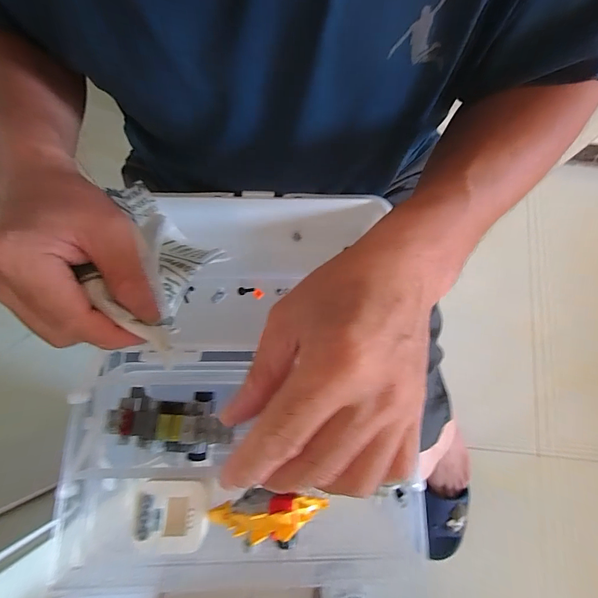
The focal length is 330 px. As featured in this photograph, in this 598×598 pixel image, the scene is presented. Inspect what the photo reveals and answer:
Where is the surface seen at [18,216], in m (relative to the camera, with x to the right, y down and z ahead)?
(-0.163, -0.048, 0.193)

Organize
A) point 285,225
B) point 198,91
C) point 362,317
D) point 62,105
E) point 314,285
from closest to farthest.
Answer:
point 362,317 → point 314,285 → point 198,91 → point 62,105 → point 285,225

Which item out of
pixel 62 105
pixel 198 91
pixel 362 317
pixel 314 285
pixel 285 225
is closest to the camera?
pixel 362 317

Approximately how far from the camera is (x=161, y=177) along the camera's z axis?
381 mm

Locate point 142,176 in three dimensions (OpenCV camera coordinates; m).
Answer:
(-0.197, -0.154, 0.417)

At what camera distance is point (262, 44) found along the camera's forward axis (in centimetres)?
18.0

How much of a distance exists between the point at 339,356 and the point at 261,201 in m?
0.238

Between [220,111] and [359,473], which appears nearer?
[359,473]

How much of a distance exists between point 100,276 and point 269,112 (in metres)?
0.161

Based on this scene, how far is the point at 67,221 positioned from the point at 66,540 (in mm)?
303

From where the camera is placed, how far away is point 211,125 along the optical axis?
0.801 feet

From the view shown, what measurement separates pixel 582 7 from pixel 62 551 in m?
0.562

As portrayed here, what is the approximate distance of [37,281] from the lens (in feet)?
0.613

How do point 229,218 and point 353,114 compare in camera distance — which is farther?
point 229,218

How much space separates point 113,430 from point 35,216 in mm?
143

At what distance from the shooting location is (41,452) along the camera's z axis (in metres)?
0.631

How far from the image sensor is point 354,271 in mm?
179

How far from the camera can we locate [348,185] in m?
0.322

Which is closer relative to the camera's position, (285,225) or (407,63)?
(407,63)

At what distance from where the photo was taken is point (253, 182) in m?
0.321

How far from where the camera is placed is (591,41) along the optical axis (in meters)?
0.196

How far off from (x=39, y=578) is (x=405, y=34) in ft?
1.615

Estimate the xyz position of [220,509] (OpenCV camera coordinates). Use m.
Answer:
(-0.052, 0.139, 0.219)
